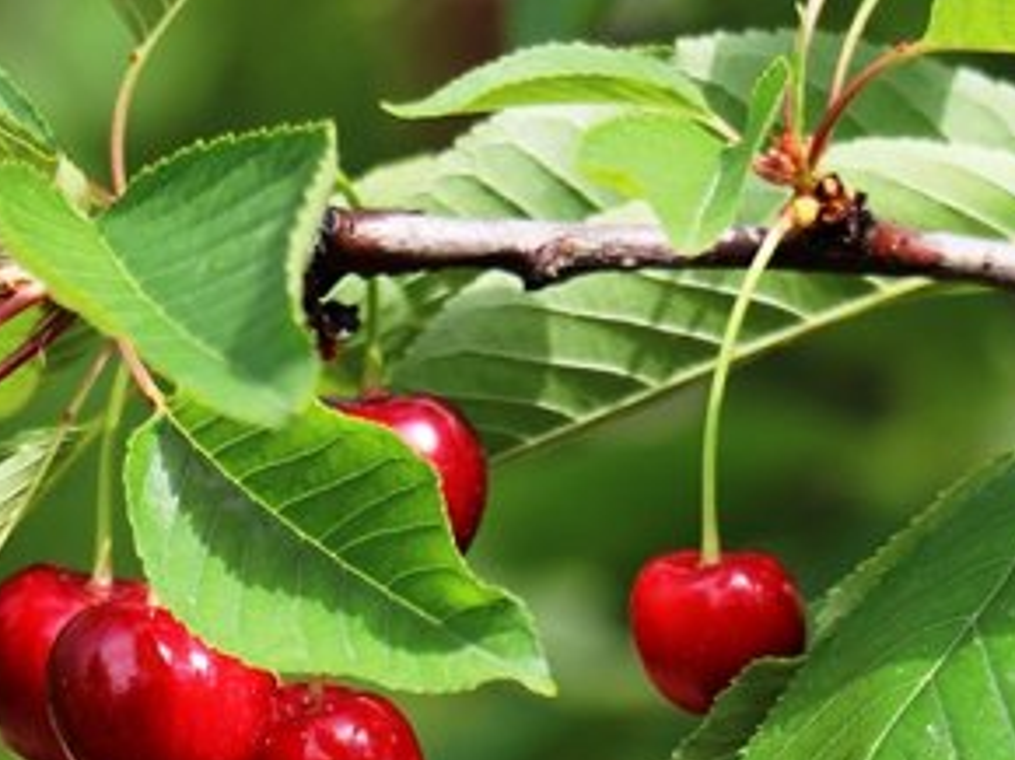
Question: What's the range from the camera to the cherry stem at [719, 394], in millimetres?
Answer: It's roughly 543 millimetres from the lens.

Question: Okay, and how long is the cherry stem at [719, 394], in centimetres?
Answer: Probably 4 centimetres.

